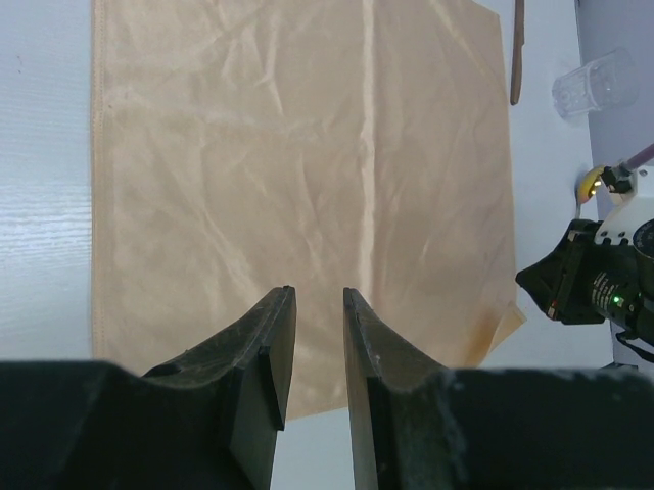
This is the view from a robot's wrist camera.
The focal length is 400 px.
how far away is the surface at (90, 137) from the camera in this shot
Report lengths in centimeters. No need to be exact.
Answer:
28
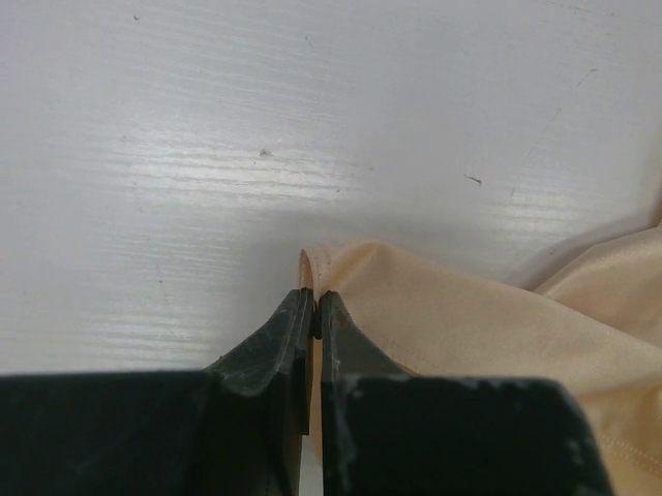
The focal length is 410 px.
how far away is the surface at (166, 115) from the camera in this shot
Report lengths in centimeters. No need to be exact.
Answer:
16
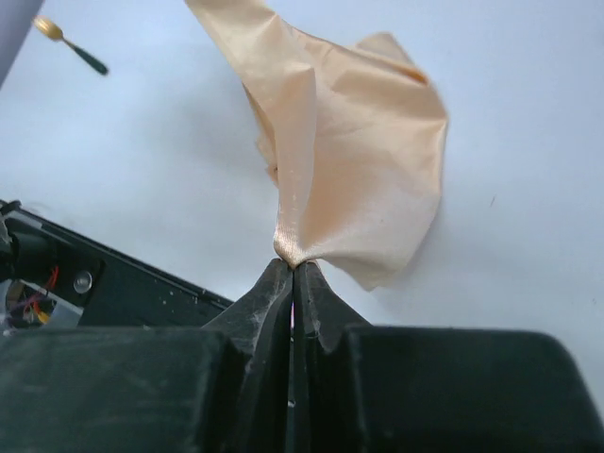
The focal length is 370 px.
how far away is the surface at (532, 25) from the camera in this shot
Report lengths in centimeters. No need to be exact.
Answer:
43
